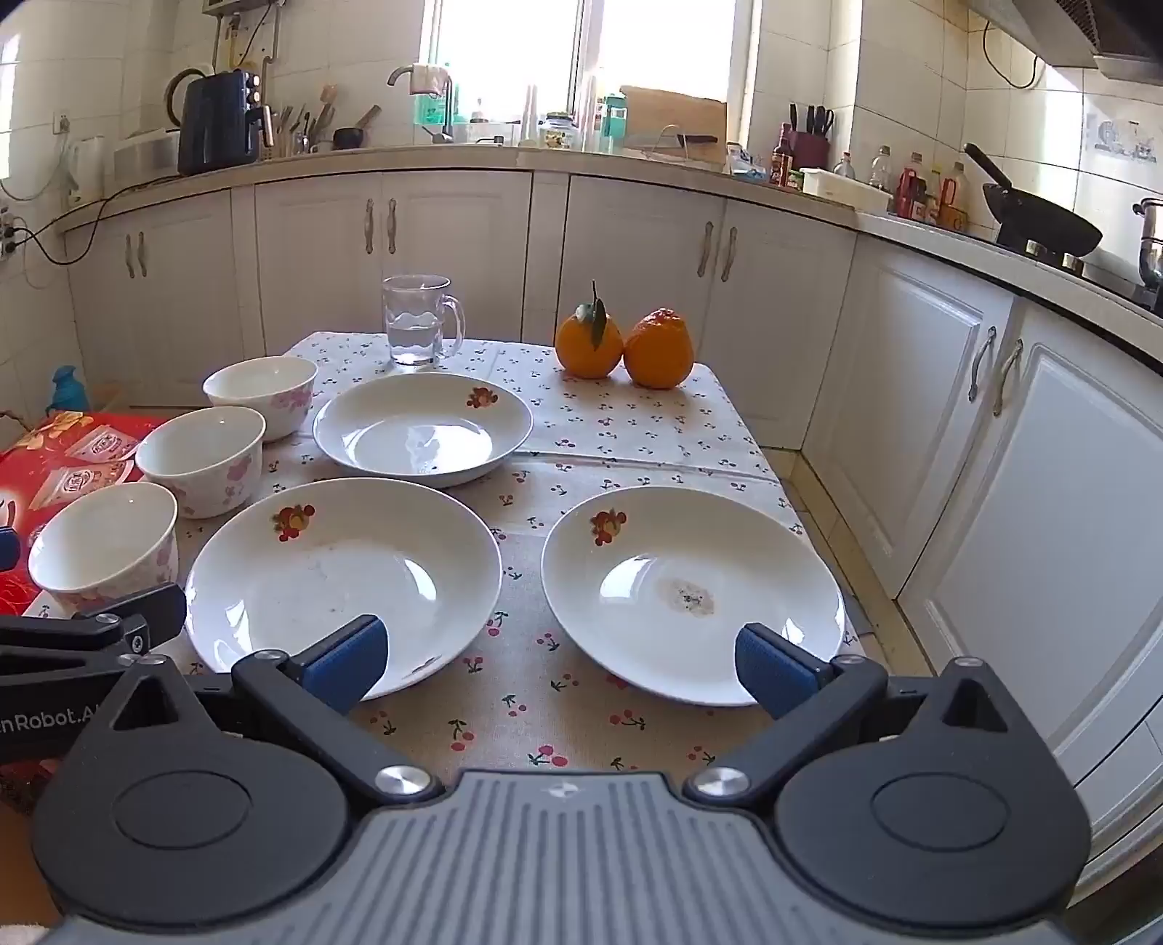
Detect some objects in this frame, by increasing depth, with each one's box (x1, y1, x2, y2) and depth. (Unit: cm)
white plate: [186, 478, 502, 699], 30.5 cm
white plate: [542, 486, 845, 706], 33.1 cm
white bowl: [135, 406, 266, 518], 37.1 cm
white bowl: [203, 355, 318, 443], 46.7 cm
white plate: [313, 371, 533, 488], 47.9 cm
clear glass mug: [382, 275, 465, 366], 56.3 cm
orange fruit: [555, 286, 623, 379], 58.5 cm
orange fruit: [624, 309, 694, 390], 58.8 cm
black air fryer: [165, 68, 273, 176], 98.2 cm
sauce bottle: [896, 152, 923, 219], 113.8 cm
wooden cutting board: [621, 86, 727, 165], 134.1 cm
sauce bottle: [769, 123, 793, 187], 136.6 cm

